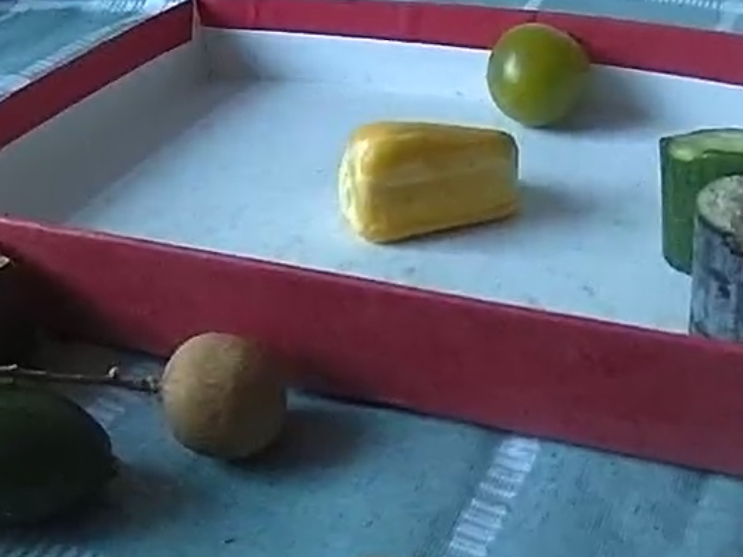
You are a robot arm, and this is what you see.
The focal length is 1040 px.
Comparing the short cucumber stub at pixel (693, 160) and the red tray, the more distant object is the red tray.
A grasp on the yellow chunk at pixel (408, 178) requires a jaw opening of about 29 mm.
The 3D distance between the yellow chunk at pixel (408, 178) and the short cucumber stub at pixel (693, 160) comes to 74 mm.
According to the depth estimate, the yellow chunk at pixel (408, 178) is 268 mm from the camera.
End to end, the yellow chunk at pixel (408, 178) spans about 49 mm.
